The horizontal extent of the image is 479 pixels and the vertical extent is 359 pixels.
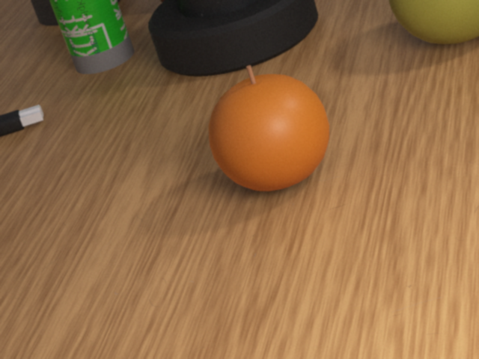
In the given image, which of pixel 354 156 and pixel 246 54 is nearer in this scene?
pixel 354 156

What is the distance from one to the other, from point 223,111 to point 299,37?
0.698ft

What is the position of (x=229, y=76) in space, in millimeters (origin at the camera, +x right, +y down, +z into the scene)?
(-7, -71, 866)

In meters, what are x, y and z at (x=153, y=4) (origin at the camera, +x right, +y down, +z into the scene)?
(-0.072, -0.146, 1.051)

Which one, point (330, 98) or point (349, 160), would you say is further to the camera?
point (330, 98)

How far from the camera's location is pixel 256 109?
667 mm

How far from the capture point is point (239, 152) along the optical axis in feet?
2.201

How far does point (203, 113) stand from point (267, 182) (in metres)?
0.156

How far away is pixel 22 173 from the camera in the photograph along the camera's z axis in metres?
0.822

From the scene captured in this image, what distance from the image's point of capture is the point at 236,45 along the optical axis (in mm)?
858

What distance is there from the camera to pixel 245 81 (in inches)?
27.22

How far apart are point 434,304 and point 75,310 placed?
192 mm

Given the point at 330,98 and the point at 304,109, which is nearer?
the point at 304,109

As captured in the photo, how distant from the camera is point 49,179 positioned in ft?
2.634

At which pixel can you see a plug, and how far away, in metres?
[19, 120], 0.882 metres

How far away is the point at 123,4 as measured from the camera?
1072 millimetres

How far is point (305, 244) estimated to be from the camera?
64.3 centimetres

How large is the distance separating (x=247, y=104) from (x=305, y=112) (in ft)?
0.103
